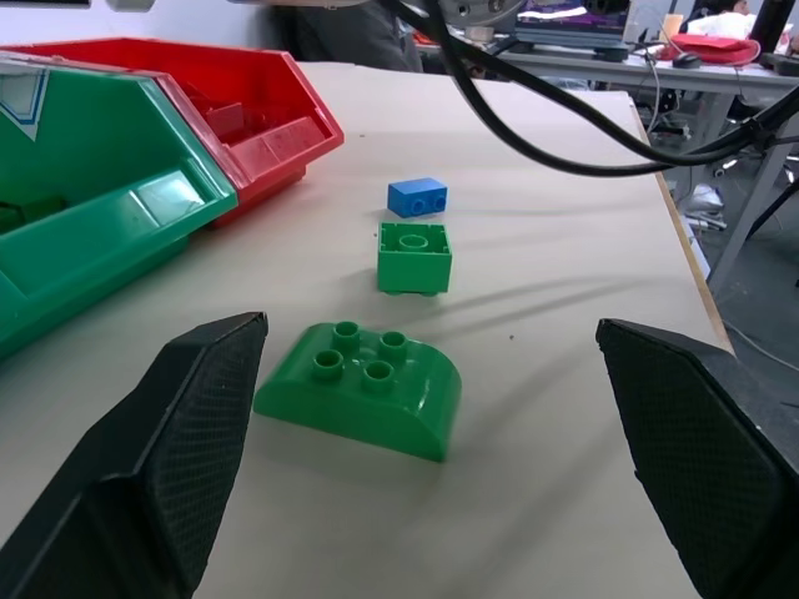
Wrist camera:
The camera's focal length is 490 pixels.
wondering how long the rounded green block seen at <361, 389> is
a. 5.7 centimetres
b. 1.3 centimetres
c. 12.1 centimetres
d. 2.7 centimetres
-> a. 5.7 centimetres
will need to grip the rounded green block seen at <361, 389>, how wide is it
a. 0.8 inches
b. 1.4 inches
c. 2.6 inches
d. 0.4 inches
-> b. 1.4 inches
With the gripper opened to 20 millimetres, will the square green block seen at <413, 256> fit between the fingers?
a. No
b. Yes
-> a. No
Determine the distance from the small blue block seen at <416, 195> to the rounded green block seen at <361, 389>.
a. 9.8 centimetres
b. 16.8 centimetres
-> b. 16.8 centimetres
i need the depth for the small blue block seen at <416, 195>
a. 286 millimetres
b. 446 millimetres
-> a. 286 millimetres
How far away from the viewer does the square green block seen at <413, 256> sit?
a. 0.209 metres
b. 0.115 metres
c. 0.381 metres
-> a. 0.209 metres
